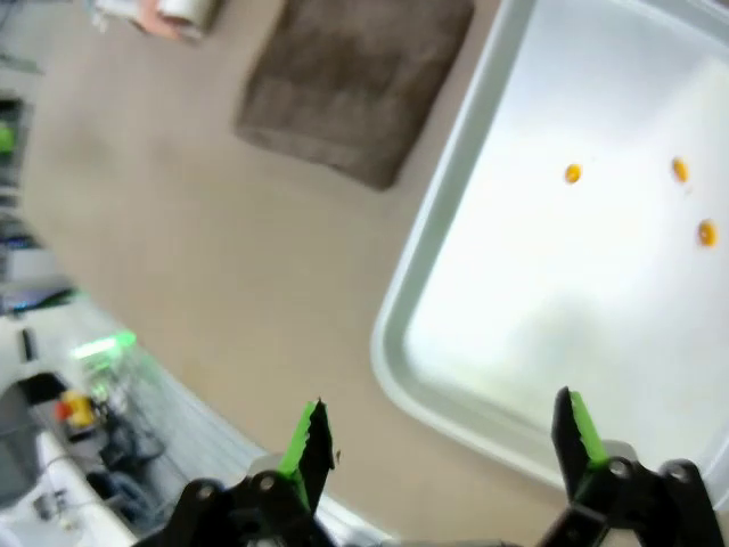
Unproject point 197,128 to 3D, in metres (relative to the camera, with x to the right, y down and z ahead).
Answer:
(-0.154, -0.151, 0.358)

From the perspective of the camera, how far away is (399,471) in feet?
1.006

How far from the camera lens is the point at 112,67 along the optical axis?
1.378 feet

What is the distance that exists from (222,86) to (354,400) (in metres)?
0.302

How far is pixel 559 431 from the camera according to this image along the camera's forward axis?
114 millimetres

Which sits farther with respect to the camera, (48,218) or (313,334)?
(48,218)

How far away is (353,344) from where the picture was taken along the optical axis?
0.311 m

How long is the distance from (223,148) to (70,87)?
1.278 ft

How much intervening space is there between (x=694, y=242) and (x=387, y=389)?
228 millimetres

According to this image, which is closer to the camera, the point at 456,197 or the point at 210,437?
the point at 456,197

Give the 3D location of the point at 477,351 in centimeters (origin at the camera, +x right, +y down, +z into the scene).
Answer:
(8.1, 4.4, 27.1)

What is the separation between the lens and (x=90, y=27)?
44.9cm

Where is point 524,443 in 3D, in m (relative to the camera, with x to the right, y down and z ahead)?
(0.111, 0.106, 0.251)

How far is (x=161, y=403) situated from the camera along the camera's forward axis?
2.104 feet

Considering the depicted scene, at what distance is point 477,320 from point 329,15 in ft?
0.845

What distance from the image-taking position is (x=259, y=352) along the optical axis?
1.157 ft

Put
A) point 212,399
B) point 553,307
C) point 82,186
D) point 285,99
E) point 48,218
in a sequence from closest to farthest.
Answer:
point 553,307
point 285,99
point 212,399
point 82,186
point 48,218

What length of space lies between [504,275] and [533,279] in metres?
0.020

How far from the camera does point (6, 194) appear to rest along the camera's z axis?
1575 millimetres

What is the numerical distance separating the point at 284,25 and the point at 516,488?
16.09 inches

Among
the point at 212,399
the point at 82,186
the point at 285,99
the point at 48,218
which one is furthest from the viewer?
the point at 48,218

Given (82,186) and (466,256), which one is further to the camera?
(82,186)

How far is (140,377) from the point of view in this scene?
0.654m
